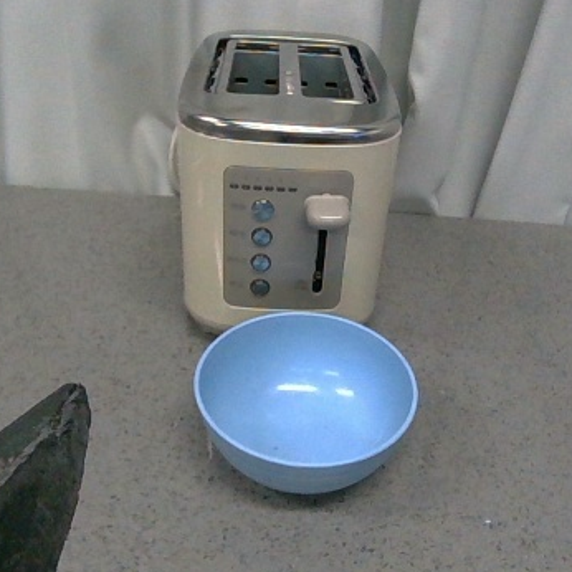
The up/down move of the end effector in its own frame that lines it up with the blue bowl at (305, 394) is 0.227 meters down.
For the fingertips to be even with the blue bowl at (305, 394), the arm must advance 0.287 meters.
